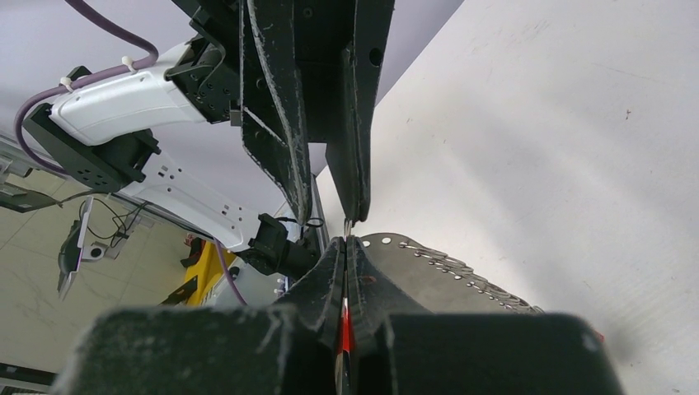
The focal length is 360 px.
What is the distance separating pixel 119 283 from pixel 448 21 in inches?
118.42

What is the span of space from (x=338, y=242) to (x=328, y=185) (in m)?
0.657

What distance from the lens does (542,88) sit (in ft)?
1.432

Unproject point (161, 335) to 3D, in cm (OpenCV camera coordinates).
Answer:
(-1.7, 1.2, 3.2)

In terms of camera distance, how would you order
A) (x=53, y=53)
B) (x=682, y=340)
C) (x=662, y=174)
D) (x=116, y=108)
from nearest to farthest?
1. (x=682, y=340)
2. (x=662, y=174)
3. (x=116, y=108)
4. (x=53, y=53)

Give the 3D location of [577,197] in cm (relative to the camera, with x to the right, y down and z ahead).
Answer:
(21.7, -0.3, 33.7)

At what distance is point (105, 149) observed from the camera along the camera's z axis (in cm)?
42.2

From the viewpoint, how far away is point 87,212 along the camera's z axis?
799mm

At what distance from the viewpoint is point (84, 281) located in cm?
257.3

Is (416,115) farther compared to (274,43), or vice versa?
(416,115)

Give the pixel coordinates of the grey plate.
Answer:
(429, 279)

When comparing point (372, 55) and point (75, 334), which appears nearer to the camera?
point (372, 55)

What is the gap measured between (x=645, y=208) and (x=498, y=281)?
0.138 m

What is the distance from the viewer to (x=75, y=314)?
240.0 centimetres

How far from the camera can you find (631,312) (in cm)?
26.2

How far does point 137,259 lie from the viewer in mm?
2978

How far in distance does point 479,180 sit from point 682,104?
19.7 cm

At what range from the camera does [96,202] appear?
0.828m
